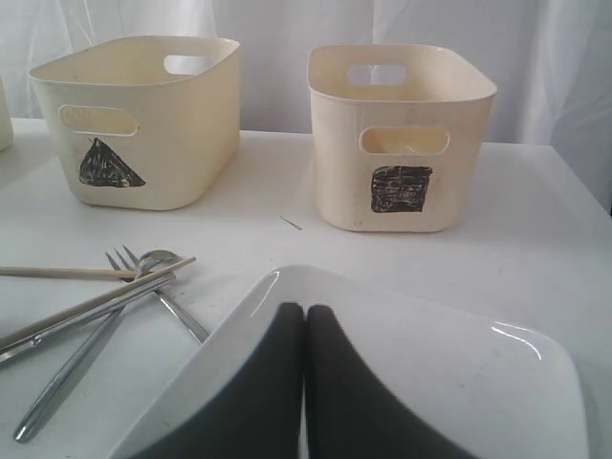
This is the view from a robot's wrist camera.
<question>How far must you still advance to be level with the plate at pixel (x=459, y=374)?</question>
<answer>The gripper's remaining advance to be level with the plate at pixel (x=459, y=374) is 17.1cm.</answer>
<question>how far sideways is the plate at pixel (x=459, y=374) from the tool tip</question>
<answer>The lateral shift required before the jaws line up with the plate at pixel (x=459, y=374) is 11.2cm to the right.</answer>
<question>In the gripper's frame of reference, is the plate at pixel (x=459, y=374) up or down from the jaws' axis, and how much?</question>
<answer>In gripper coordinates, the vertical delta from the gripper's pointing axis to the plate at pixel (x=459, y=374) is 15.4cm down.</answer>
